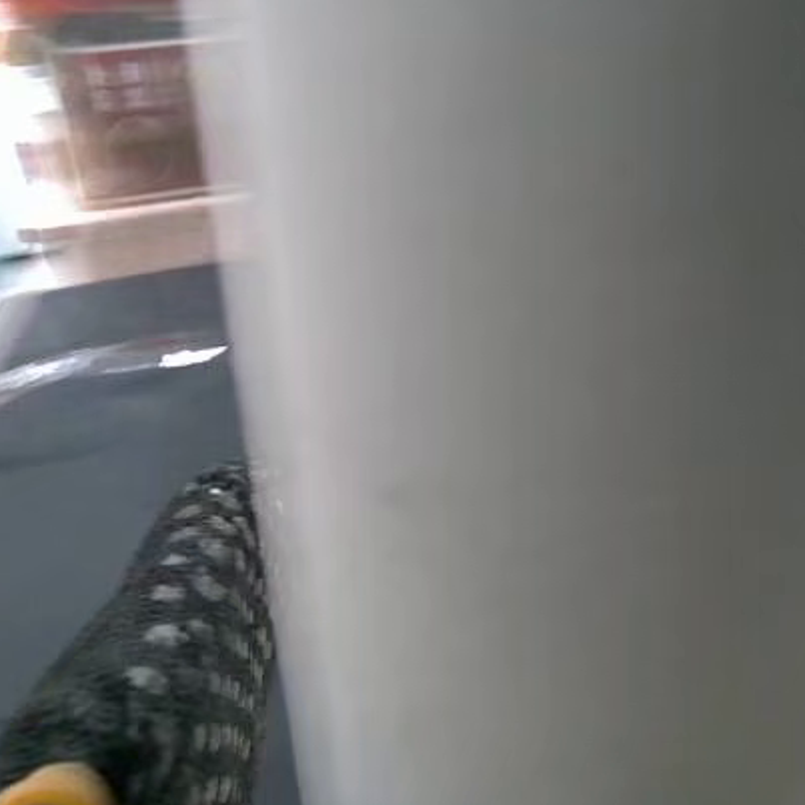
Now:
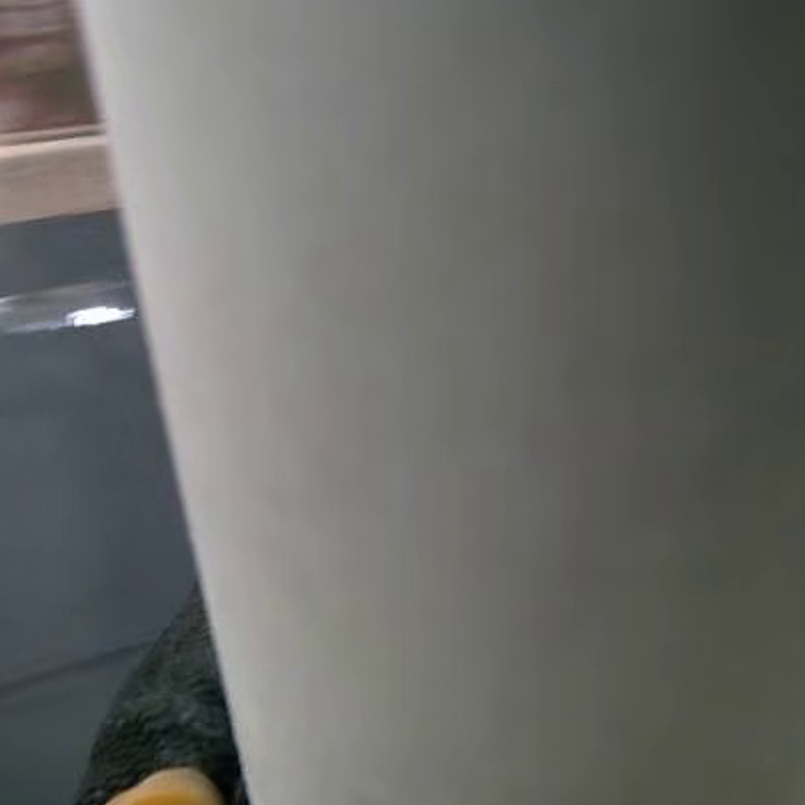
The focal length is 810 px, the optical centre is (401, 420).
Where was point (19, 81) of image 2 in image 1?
[133, 149]
